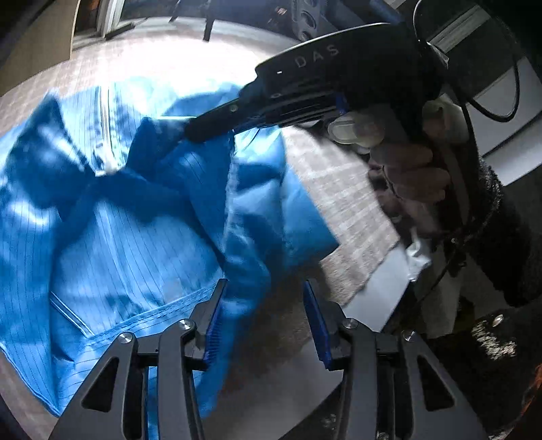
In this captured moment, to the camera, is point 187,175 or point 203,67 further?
point 203,67

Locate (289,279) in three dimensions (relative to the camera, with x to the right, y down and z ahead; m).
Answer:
(0.020, 0.046, 0.189)

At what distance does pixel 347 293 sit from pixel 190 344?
185 millimetres

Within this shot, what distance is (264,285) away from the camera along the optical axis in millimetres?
142

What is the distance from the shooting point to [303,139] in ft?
0.892

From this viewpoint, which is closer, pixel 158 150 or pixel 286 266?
pixel 158 150

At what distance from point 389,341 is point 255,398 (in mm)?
138

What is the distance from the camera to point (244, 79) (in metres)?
0.289

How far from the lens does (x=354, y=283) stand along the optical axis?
217 millimetres

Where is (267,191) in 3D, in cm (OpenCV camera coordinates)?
(0.0, -3.0, 15.9)

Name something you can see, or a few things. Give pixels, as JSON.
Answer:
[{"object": "jacket", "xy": [136, 237]}]

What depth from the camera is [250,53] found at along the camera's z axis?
35.3cm

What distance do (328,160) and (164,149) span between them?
22.6 centimetres

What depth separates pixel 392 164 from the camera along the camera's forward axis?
4.69 inches

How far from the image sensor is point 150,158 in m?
0.123

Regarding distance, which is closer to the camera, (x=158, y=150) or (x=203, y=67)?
(x=158, y=150)

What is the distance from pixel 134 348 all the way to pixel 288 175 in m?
0.175

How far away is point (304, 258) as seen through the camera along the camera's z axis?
170 mm
